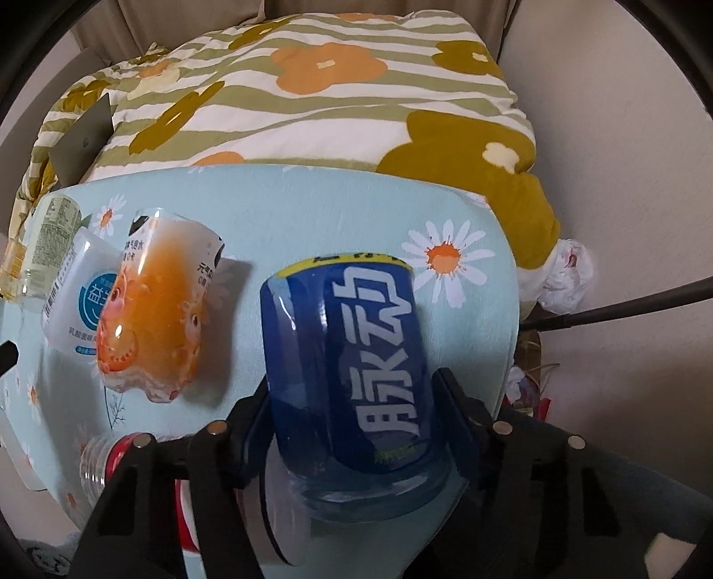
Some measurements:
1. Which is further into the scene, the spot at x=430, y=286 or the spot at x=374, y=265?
The spot at x=430, y=286
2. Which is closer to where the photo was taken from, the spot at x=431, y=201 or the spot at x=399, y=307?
The spot at x=399, y=307
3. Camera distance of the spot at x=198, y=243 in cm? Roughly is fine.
11 centimetres
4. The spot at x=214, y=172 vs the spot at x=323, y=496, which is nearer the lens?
The spot at x=323, y=496
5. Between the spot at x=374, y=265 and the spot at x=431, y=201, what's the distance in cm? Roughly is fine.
10 centimetres
